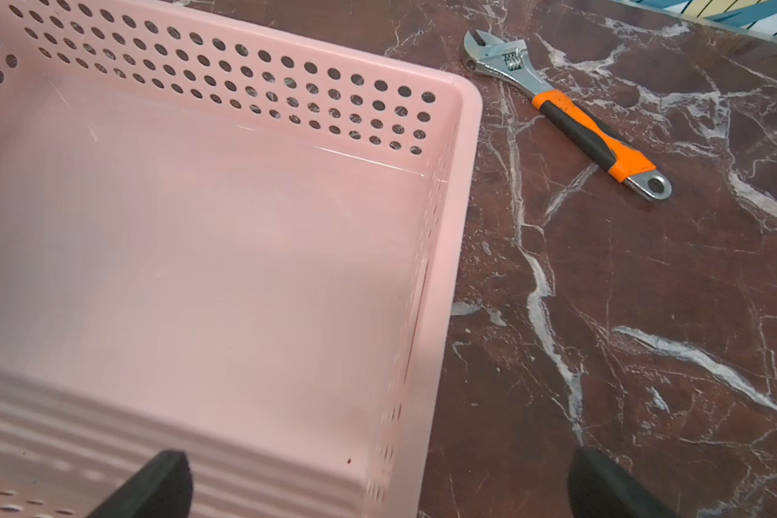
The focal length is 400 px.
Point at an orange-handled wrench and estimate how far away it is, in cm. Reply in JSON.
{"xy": [494, 57], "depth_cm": 34.4}
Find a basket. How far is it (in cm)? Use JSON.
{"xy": [139, 226], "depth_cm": 26.8}
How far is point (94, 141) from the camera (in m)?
0.291
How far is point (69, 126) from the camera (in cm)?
29.5
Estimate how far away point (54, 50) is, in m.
0.289
